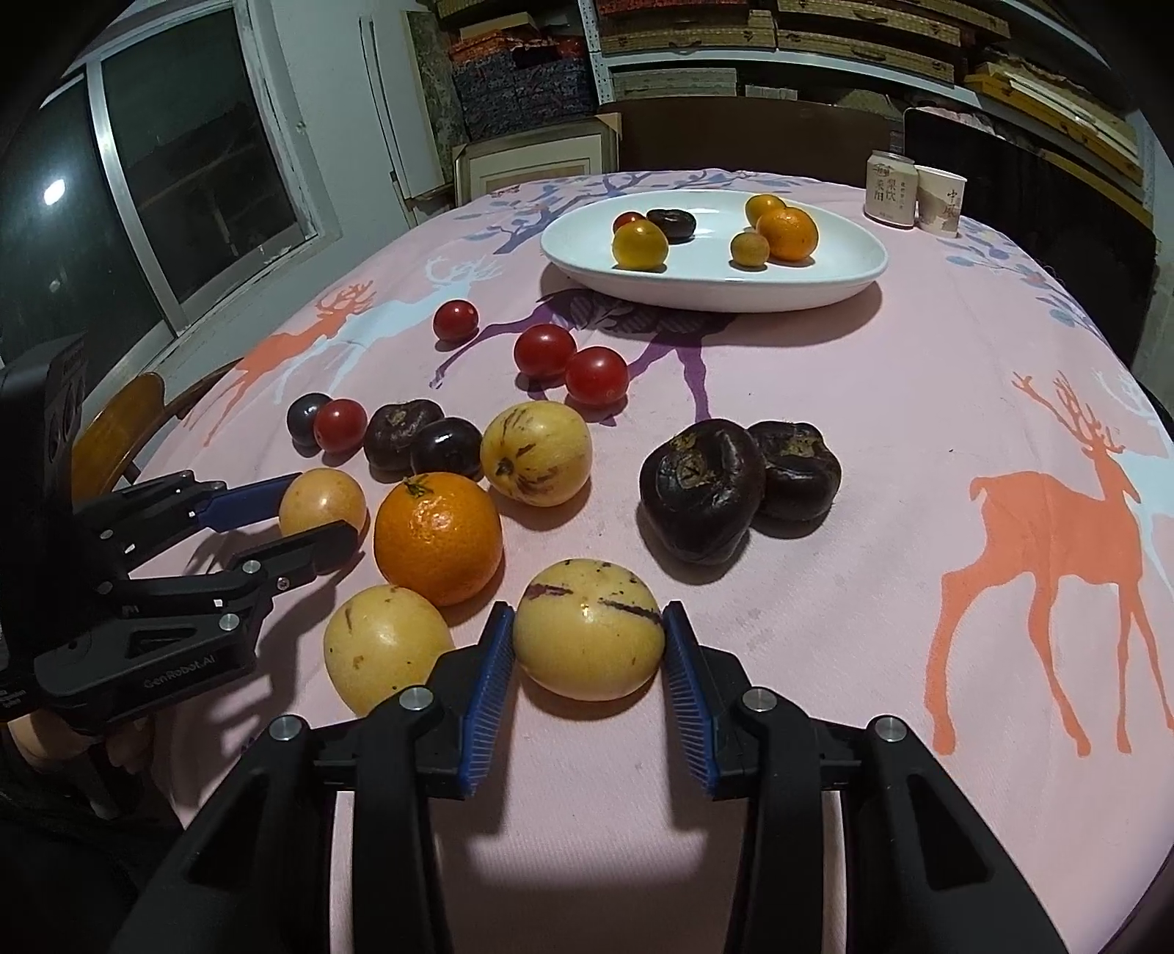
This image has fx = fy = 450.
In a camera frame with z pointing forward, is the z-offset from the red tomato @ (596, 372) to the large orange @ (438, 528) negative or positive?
negative
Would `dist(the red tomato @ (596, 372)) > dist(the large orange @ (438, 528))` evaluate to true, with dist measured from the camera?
yes
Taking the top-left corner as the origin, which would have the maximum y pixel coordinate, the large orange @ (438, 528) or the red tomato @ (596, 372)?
the large orange
